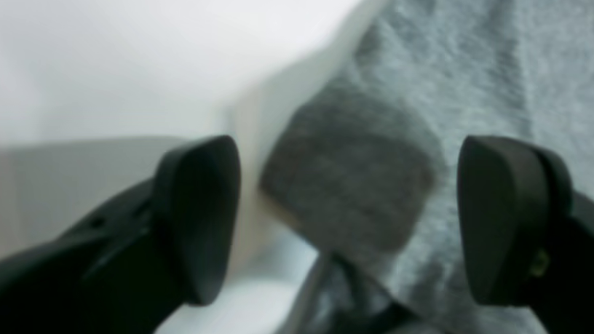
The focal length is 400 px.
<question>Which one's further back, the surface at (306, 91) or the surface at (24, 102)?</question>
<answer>the surface at (306, 91)</answer>
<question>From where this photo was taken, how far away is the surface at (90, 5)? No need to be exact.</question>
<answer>11cm</answer>
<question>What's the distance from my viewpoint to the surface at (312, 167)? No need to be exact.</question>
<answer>12cm</answer>
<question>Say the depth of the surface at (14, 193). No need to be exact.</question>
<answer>11cm</answer>
